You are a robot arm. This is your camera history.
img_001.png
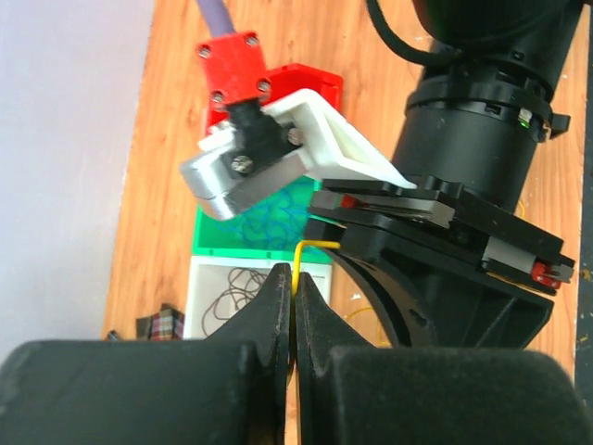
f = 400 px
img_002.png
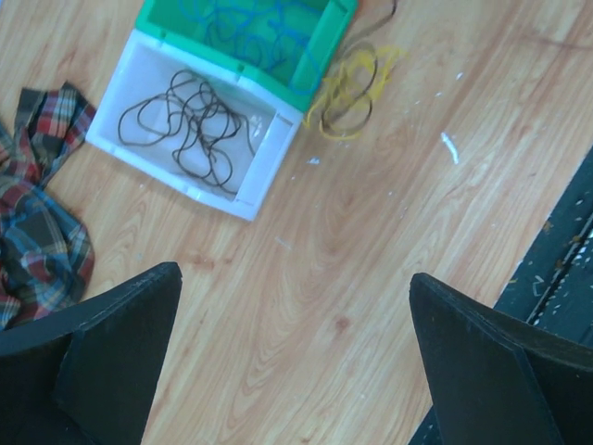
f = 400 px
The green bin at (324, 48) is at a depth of 15.3 in.
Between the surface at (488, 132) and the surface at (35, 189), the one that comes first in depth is the surface at (488, 132).
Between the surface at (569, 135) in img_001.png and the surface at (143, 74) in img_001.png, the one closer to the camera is the surface at (569, 135) in img_001.png.
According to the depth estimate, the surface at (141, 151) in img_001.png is 28.9 in from the camera.
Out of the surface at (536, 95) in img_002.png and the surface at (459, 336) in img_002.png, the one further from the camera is the surface at (536, 95) in img_002.png.
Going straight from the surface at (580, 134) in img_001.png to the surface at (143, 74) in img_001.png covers 28.1 in.
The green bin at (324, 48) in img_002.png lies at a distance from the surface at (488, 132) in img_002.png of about 7.1 in.
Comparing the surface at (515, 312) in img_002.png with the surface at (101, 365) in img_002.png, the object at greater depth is the surface at (515, 312) in img_002.png.
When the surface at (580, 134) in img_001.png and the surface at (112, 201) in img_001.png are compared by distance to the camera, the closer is the surface at (580, 134) in img_001.png.
